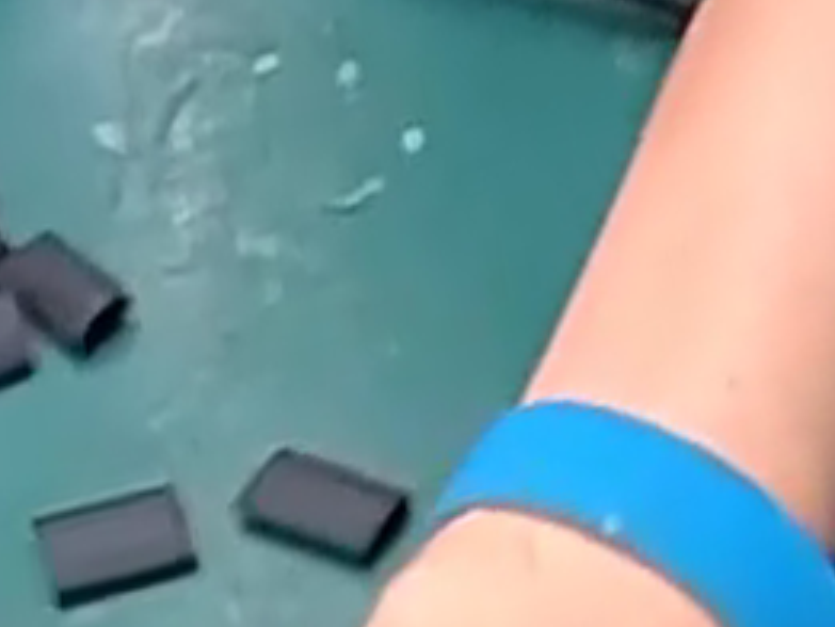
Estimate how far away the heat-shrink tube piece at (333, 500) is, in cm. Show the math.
Opposite edges: (248, 480), (398, 534)
Actual span: about 2.6 cm
Apparent span = sqrt((398 - 248)^2 + (534 - 480)^2) = 159 px
Focal length: about 2420 px
Distance from the camera = focal length * actual span / apparent span = 2420 * 2.6 / 159 = 39.6 cm
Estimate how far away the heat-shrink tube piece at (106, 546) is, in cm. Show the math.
Opposite edges: (43, 566), (190, 525)
Actual span: about 2.5 cm
Apparent span = sqrt((190 - 43)^2 + (566 - 525)^2) = 153 px
Distance from the camera = focal length * actual span / apparent span = 2420 * 2.5 / 153 = 39.5 cm
